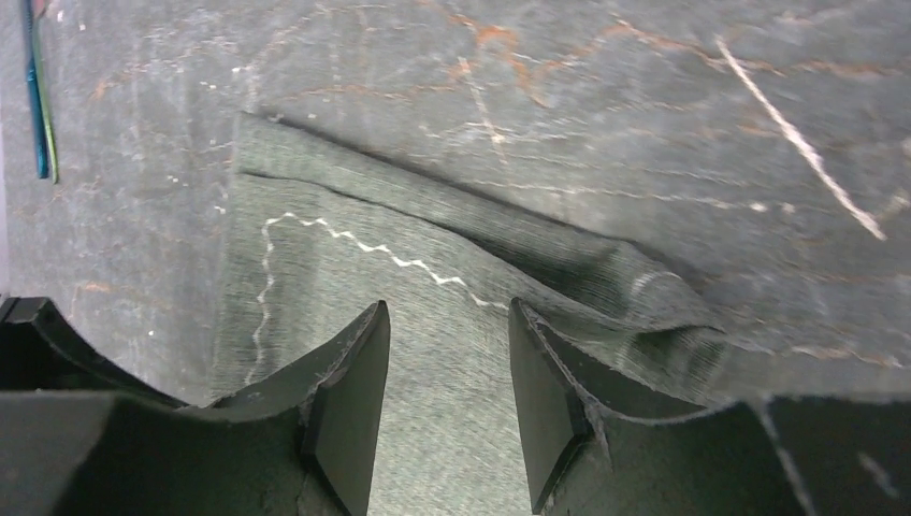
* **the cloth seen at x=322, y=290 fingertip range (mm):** 114
